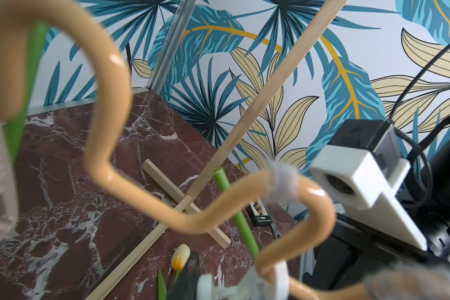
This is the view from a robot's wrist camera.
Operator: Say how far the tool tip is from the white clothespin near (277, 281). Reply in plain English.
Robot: Distance from the claw tips to the white clothespin near (277, 281) is estimated at 0.028 m.
